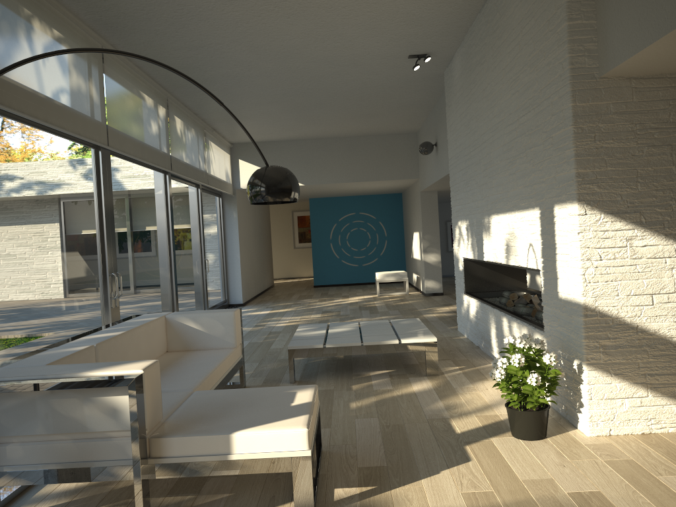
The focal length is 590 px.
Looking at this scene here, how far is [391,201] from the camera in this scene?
14.3 metres

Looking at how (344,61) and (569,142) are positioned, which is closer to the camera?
(569,142)

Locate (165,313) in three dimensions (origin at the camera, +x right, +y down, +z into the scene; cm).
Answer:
(-136, 53, 461)

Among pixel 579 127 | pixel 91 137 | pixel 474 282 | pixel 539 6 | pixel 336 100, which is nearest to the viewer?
pixel 579 127

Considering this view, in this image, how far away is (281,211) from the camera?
59.8 feet

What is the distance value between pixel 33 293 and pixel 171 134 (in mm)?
3617

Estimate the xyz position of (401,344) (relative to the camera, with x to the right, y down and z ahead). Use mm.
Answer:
(514, 807, 4772)

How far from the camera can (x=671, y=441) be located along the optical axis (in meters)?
3.07

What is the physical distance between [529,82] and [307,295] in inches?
357

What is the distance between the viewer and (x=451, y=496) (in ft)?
8.46

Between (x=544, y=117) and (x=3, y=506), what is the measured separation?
11.7 ft

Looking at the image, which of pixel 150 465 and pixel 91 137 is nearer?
pixel 150 465

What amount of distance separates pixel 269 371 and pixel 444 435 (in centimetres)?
230

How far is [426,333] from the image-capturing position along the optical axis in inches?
198

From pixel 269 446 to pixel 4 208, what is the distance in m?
2.43

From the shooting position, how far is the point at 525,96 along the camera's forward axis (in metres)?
3.94

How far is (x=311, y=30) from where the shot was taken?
17.3 ft

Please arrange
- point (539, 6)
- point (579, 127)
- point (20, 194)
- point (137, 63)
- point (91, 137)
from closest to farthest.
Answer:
point (579, 127) < point (539, 6) < point (20, 194) < point (91, 137) < point (137, 63)

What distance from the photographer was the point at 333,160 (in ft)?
35.8

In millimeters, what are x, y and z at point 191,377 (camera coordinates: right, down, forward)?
(-883, 797, 3535)

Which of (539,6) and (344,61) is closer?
(539,6)

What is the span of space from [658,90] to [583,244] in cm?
93

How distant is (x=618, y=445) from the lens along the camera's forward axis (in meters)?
3.05
